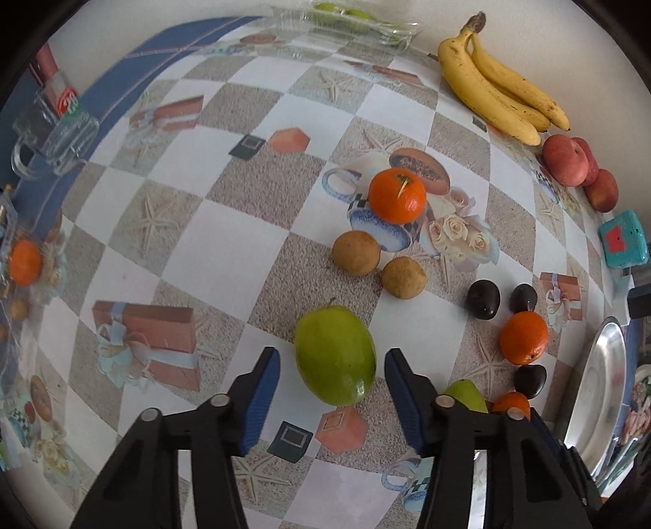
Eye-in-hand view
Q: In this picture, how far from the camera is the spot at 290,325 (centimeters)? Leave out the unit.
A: 13.9
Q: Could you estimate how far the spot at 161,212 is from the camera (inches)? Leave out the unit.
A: 5.6
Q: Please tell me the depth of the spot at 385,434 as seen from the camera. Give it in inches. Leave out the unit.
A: 5.2
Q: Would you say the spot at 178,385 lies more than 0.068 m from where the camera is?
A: yes
